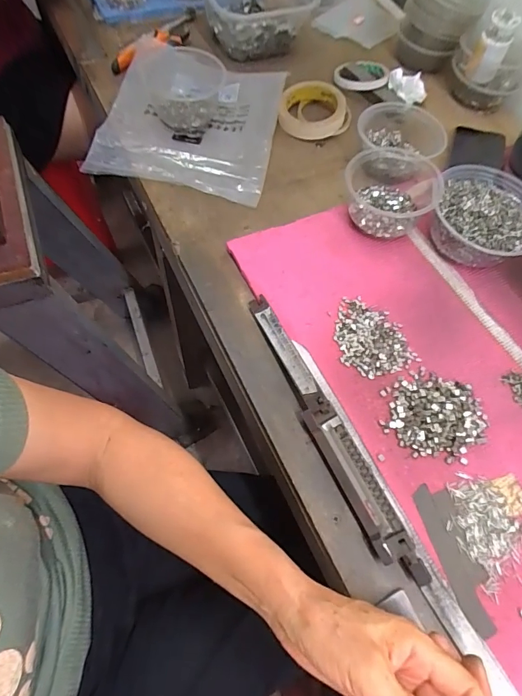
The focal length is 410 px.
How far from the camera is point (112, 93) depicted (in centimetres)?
61.3

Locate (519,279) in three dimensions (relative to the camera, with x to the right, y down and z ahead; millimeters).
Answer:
(313, -82, 503)

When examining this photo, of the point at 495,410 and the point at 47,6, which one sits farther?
the point at 47,6

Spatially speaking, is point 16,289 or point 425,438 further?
point 16,289

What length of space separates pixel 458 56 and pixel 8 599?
86.6cm

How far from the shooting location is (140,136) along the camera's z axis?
1.872 feet

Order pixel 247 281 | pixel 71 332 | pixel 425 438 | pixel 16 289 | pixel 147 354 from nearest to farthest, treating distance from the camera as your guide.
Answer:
pixel 425 438 < pixel 247 281 < pixel 16 289 < pixel 71 332 < pixel 147 354

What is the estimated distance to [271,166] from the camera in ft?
1.876

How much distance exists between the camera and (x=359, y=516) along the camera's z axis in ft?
1.237

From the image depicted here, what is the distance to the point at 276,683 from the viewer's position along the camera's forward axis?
1.371ft

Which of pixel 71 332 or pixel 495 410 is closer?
pixel 495 410

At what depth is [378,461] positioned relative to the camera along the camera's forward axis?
39.9 centimetres

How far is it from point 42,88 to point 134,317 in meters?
0.523

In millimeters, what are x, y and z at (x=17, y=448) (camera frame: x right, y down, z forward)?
(-171, 70, 291)

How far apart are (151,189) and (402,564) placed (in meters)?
0.510

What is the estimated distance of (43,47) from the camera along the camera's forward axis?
32.68 inches

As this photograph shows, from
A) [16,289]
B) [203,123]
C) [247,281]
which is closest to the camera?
[247,281]

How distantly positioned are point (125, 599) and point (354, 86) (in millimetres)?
758

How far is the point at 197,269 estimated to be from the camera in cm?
49.3

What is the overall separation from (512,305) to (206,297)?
0.363m

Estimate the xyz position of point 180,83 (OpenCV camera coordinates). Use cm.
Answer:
(-12.0, -39.7, 62.2)

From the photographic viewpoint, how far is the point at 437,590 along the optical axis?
355 mm

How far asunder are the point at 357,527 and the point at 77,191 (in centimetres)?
109.0
